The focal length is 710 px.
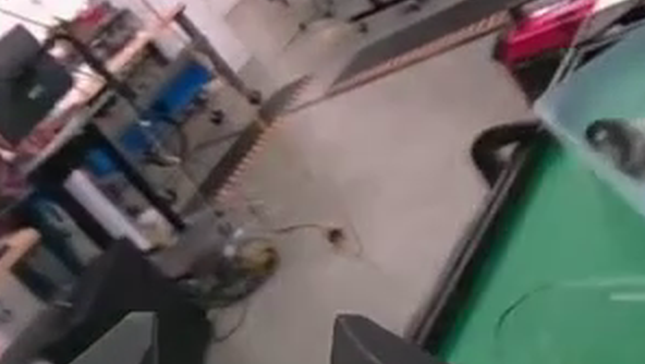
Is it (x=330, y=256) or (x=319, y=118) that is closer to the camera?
(x=330, y=256)

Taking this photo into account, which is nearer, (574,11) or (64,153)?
(574,11)

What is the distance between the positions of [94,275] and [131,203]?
1330 mm

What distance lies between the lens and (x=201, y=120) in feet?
16.569

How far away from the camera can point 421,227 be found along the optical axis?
263.1 centimetres

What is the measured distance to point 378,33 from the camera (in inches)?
187.79

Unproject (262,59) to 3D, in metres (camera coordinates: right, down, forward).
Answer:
(-0.486, -0.940, 5.529)

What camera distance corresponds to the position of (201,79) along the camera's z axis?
4.848 meters

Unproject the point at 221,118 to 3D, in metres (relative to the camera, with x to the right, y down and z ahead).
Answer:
(-0.748, -0.456, 5.104)

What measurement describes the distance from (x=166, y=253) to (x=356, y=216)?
125.5cm

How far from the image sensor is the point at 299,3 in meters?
5.804

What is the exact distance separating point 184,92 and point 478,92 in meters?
2.177

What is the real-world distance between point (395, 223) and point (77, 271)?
4.601 ft

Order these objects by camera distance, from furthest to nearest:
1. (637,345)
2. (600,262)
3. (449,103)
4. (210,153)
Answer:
1. (210,153)
2. (449,103)
3. (600,262)
4. (637,345)

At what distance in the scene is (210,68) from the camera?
4931 mm

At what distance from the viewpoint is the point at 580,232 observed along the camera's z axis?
0.615 m

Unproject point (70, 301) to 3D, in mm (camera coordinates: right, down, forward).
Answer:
(-956, 455, 2550)

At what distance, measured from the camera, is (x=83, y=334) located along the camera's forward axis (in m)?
2.340

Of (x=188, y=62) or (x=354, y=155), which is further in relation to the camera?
(x=188, y=62)

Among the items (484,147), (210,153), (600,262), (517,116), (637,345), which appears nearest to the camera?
(637,345)

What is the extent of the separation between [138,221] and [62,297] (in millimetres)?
1268

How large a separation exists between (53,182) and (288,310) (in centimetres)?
143.6

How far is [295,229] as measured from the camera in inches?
129.78
